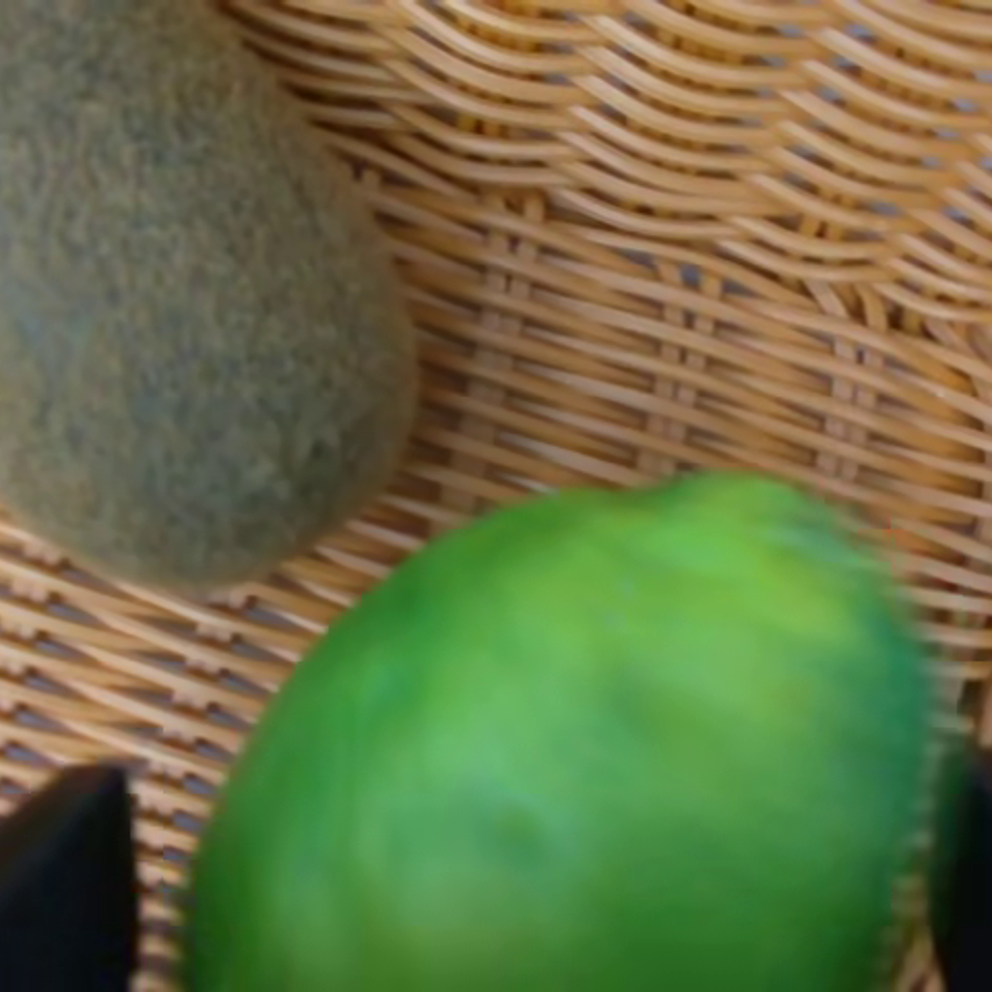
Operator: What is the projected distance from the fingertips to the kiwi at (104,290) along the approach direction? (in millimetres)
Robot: 29
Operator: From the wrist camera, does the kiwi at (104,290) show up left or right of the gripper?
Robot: left
